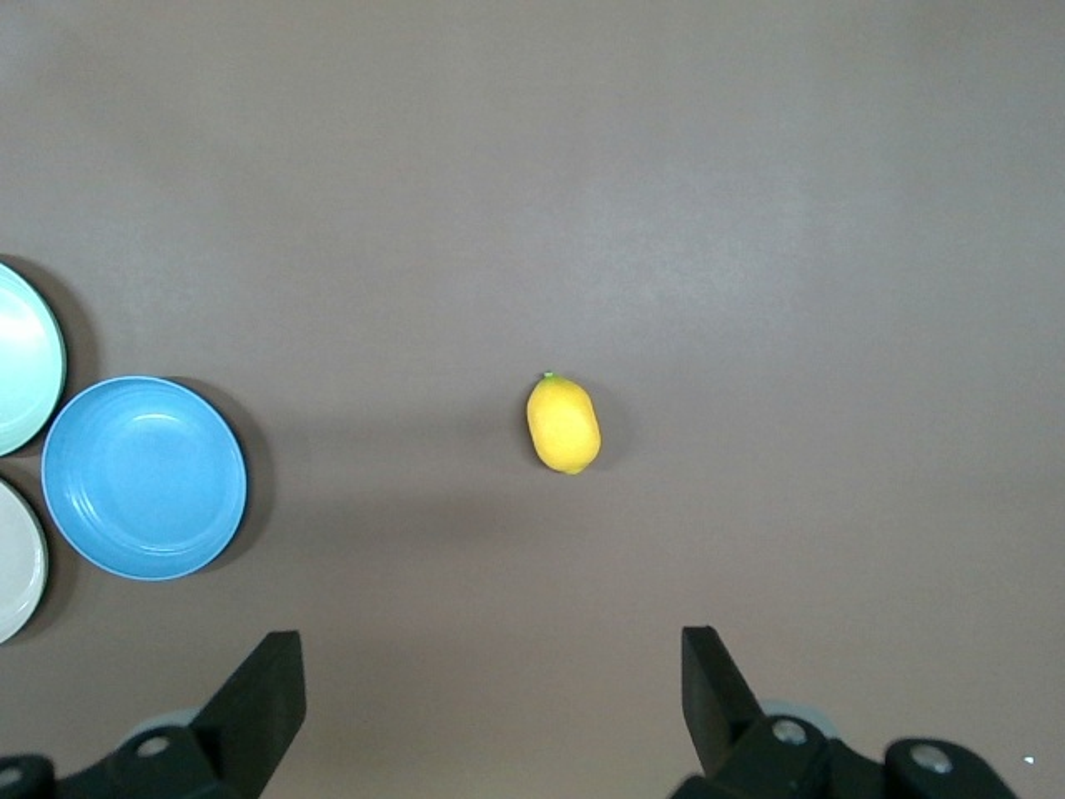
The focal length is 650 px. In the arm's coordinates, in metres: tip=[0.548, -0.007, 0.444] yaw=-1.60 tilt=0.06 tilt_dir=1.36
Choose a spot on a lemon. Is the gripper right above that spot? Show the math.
Lemon: pixel (559, 411)
Spot straight below the gripper: (547, 425)
Gap right in the image ≈ 0.011 m
Gap up in the image ≈ 0.011 m
Image right, in the arm's axes = (cos(yaw), sin(yaw)) = (cos(-1.60), sin(-1.60)) = (-0.029, -1.000)
Image up, in the arm's axes = (-sin(yaw), cos(yaw)) = (1.000, -0.029)
Move = gap right × image right + gap up × image up = 0.011 × (-0.029, -1.000) + 0.011 × (1.000, -0.029) = (0.011, -0.011) m
Target = tip + move = (0.548, -0.007) + (0.011, -0.011) = (0.559, -0.018) m
Length of the move = √(0.011² + (-0.011)²) = 0.016 m
Lined up (within 0.02 m)? 0.016 < 0.02, so yes
